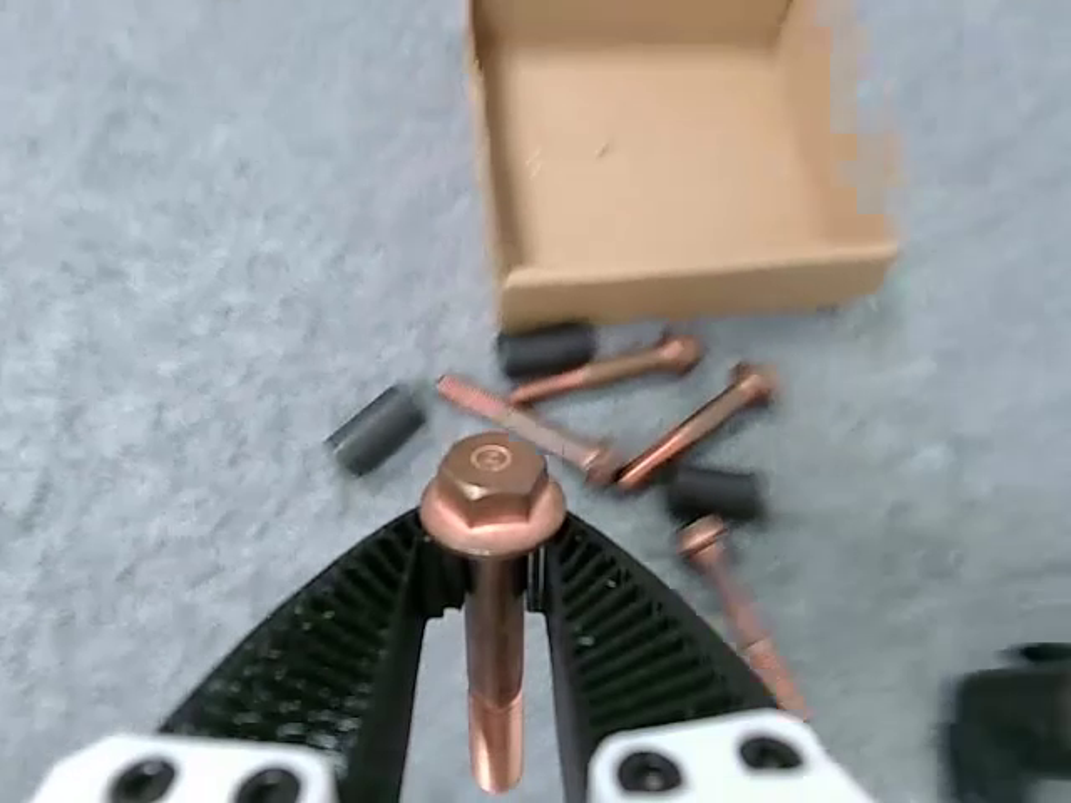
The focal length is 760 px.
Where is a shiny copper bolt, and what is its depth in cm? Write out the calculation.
Position in the image: (675, 355)
Edge pixels: (529, 382), (702, 349)
Size in pixels = √((702 - 529)² + (382 - 349)²) = 176 px
True size ≈ 7.2 cm
Distance = focal length · true size / size in pixels = 760 · 7.2 / 176 = 31.1 cm
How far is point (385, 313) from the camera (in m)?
0.331
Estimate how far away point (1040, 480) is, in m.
0.300
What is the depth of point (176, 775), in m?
0.073
